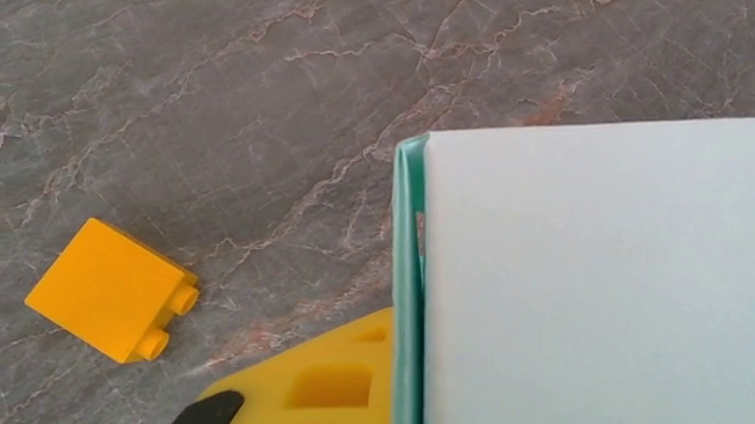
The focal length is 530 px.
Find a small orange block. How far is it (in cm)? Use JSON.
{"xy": [111, 289], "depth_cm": 17.0}
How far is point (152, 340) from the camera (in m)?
0.169
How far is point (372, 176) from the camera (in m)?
0.205
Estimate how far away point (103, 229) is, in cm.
17.5
